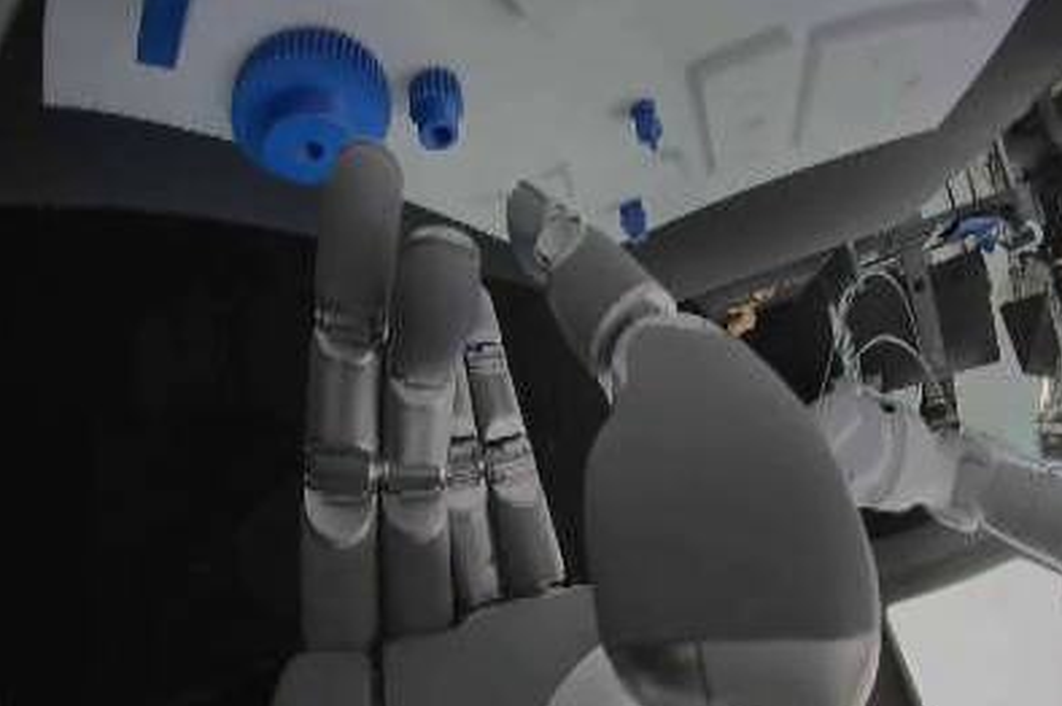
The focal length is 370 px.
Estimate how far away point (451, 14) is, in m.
0.10
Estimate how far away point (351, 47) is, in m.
0.09
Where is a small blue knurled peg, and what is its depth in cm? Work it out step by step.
Position in the image: (435, 103)
Edge pixels: (435, 68), (435, 149)
Span in the image = 149 - 68 = 81 px
Real span ~ 2.7 cm
Depth = focal length * real span / span in the image = 370 * 2.7 / 81 = 12.3 cm
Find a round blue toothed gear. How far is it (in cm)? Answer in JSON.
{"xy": [308, 103], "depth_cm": 9.0}
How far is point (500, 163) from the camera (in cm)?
18.8
